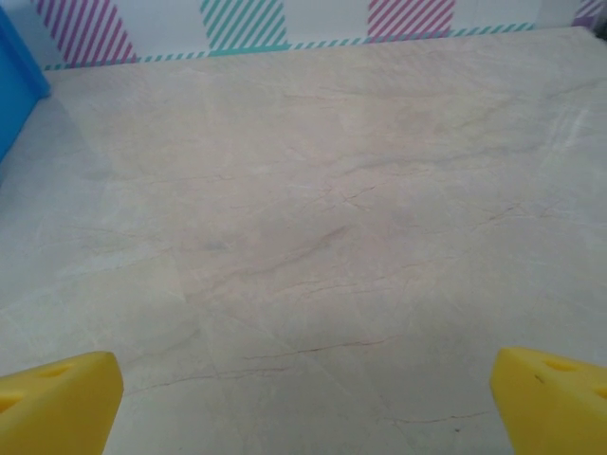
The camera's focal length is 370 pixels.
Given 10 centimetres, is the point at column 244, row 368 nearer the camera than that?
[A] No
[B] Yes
A
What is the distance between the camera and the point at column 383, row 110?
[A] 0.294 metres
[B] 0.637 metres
A
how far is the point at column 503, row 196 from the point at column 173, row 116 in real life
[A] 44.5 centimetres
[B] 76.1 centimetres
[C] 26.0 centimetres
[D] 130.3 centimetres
C
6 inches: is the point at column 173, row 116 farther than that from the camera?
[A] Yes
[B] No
A
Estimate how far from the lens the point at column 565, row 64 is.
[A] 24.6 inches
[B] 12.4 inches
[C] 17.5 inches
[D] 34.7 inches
B
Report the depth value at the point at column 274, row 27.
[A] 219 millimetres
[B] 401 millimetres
B
